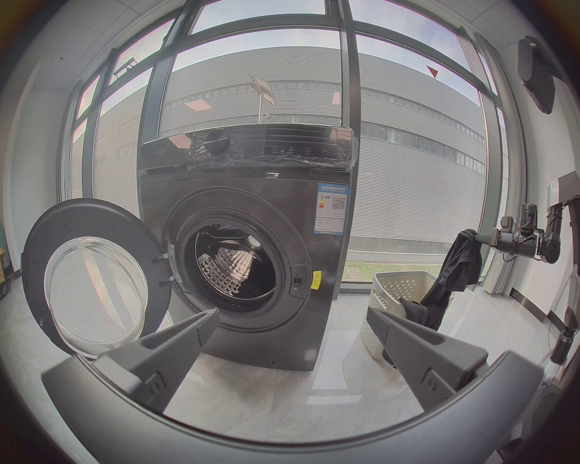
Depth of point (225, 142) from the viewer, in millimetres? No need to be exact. 298 millimeters
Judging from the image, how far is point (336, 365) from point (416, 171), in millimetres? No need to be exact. 1262 millimeters
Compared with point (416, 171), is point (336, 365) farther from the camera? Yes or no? no
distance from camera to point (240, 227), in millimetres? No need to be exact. 364 millimeters
